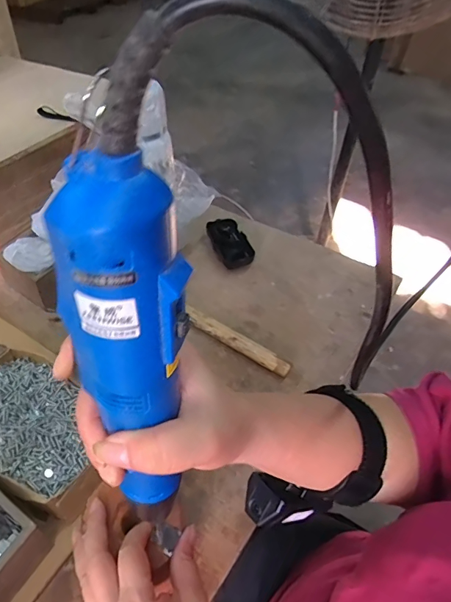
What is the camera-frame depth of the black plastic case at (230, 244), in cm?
67.0
